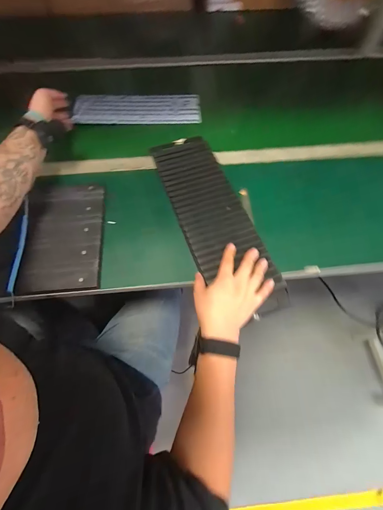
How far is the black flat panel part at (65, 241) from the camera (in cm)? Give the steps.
Endpoints: (59, 185), (59, 292)
Real size ≈ 22.1 cm
Size in pixels = 292 - 185 = 107 px
Focal length ≈ 250 px
Distance from the camera = focal length · real size / size in pixels = 250 · 22.1 / 107 = 51.6 cm
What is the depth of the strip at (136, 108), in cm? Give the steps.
Endpoints: (72, 109), (200, 109)
Real size ≈ 36.4 cm
Size in pixels = 200 - 72 = 128 px
Distance from the camera = focal length · real size / size in pixels = 250 · 36.4 / 128 = 71.1 cm
